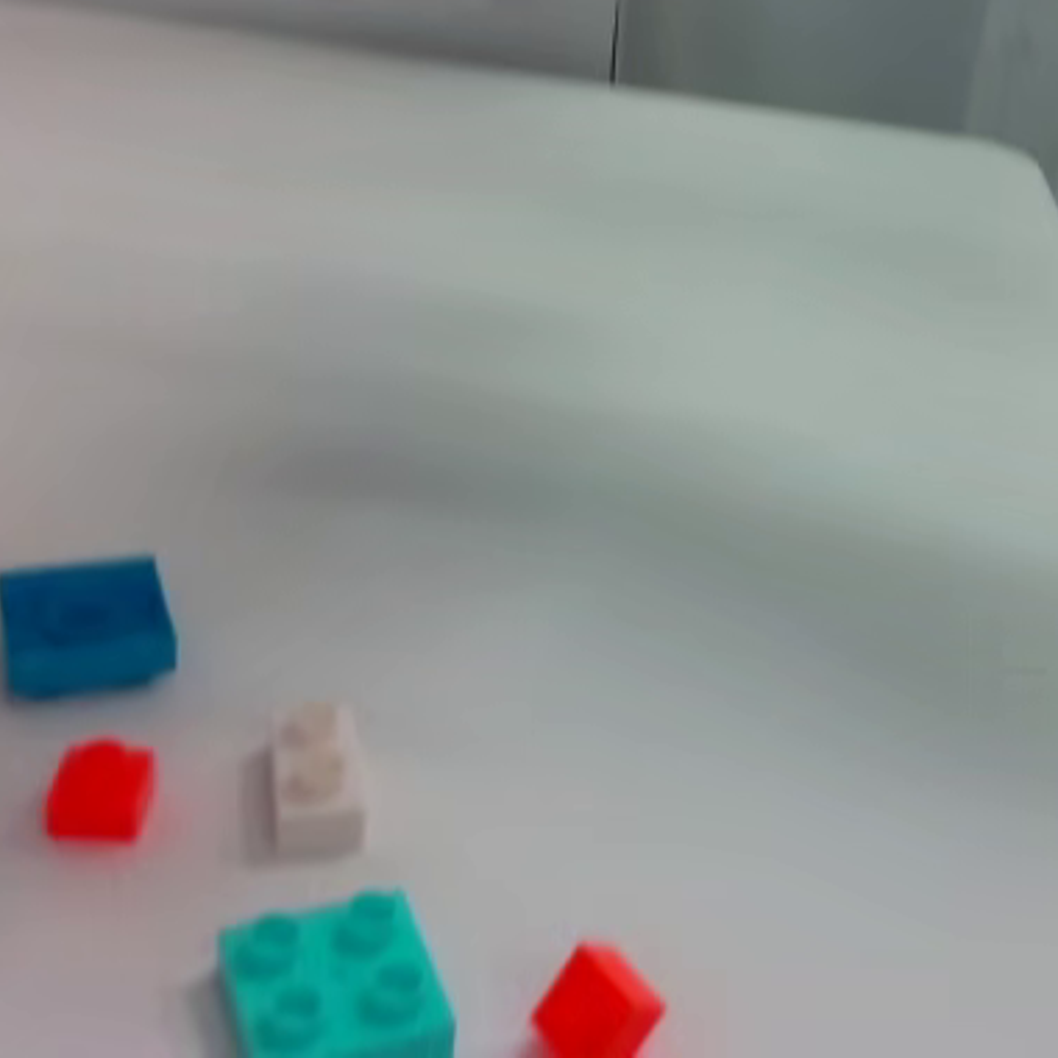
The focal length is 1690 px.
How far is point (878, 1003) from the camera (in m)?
0.30
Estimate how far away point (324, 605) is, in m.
0.38
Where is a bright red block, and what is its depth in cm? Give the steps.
Location: (98, 794)
Endpoints: (98, 838), (102, 741)
Size in pixels = √((102 − 98)² + (838 − 741)²) = 97 px
Real size ≈ 1.7 cm
Depth = focal length × real size ÷ size in pixels = 1690 × 1.7 ÷ 97 = 29.6 cm
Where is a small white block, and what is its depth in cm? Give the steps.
Location: (316, 758)
Endpoints: (315, 705), (321, 856)
Size in pixels = √((321 − 315)² + (856 − 705)²) = 151 px
Real size ≈ 3.0 cm
Depth = focal length × real size ÷ size in pixels = 1690 × 3.0 ÷ 151 = 33.6 cm
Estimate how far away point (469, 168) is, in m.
0.65
